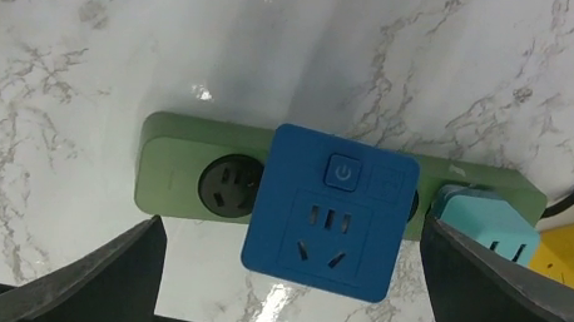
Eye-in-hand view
Question: If this photo were flipped horizontally, would the plug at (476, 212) appear on the right or left side of the gripper? Answer in JSON.
Answer: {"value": "left"}

Question: Does the right half of the photo contain more or less of the plug than the left half? Answer in JSON.
Answer: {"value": "more"}

